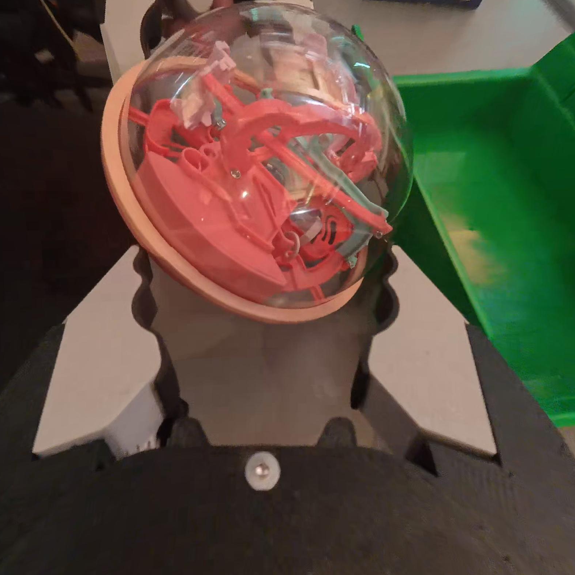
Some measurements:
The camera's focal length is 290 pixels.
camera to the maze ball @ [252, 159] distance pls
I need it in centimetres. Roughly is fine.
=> About 11 cm.
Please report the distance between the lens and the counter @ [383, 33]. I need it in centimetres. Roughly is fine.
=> About 38 cm.
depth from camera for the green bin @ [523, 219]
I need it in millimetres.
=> About 291 mm.
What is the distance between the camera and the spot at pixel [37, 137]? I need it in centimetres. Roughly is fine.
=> About 29 cm.
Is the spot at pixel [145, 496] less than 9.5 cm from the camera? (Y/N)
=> Y.
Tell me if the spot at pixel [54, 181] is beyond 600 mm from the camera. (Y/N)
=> N.
